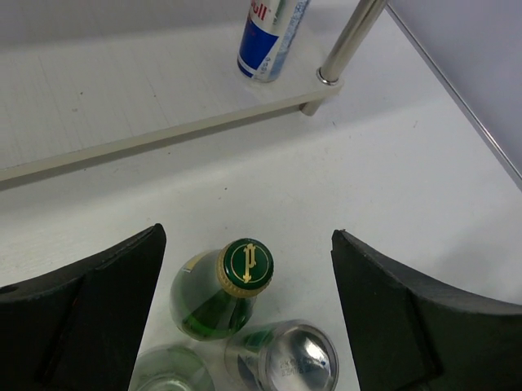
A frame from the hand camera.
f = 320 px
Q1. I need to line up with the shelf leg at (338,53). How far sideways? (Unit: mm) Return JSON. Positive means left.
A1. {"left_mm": -92}

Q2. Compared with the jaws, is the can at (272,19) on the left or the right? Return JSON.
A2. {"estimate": "right"}

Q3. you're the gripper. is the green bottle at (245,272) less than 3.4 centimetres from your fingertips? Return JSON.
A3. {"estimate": true}

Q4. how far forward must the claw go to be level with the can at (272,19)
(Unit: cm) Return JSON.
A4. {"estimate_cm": 23.5}

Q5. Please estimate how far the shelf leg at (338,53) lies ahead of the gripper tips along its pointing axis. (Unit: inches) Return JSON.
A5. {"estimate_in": 10.9}

